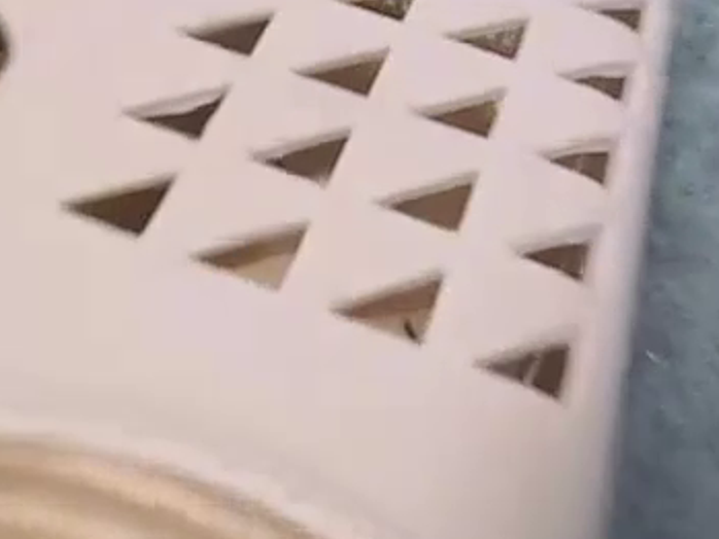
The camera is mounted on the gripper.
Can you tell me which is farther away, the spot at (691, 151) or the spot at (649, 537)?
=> My answer is the spot at (691, 151).
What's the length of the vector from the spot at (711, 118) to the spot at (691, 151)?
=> Just about 1.3 centimetres.
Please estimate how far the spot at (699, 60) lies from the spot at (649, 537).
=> Somewhere around 12.4 centimetres.
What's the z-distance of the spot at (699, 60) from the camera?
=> About 24.2 centimetres from the camera.
